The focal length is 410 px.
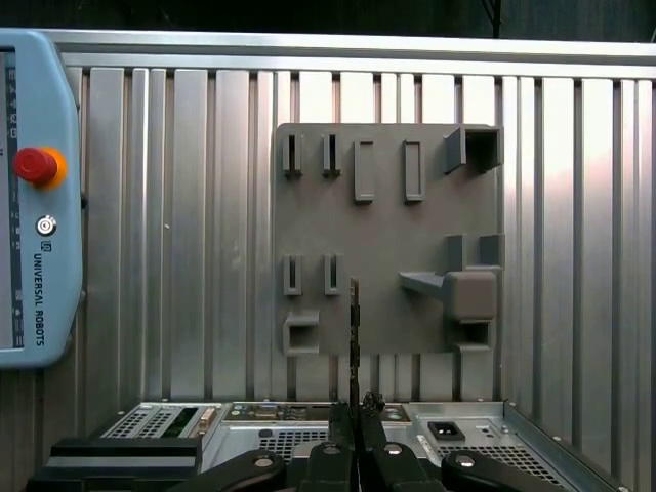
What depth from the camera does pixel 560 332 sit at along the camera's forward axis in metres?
0.390

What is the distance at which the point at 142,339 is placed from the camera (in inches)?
14.88

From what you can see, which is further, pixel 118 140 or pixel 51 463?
pixel 118 140

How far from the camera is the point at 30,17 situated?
3.719 ft

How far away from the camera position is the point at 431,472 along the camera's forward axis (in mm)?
103

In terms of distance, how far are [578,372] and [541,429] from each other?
0.350 ft

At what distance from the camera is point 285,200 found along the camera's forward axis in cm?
37.8

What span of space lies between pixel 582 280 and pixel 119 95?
1.567 feet

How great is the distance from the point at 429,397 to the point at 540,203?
8.49 inches

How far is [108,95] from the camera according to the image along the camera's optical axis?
14.90 inches

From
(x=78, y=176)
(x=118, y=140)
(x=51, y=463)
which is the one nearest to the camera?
(x=51, y=463)

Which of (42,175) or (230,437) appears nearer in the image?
(230,437)

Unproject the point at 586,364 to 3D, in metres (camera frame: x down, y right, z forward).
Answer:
(0.110, 0.253, 0.391)

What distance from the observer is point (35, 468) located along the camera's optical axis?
1.210ft

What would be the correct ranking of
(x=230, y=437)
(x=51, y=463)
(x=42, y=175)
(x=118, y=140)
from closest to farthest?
(x=51, y=463) < (x=230, y=437) < (x=42, y=175) < (x=118, y=140)

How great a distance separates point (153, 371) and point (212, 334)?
6.5cm

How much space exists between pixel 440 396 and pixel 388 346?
7.0 cm

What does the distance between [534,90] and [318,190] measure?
23.6cm

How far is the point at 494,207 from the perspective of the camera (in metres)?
0.386

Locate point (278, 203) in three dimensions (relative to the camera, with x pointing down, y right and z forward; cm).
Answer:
(-4.5, -4.5, 37.8)

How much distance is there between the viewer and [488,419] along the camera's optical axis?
0.370 metres

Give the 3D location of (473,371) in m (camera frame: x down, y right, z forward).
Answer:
(0.115, 0.140, 0.387)
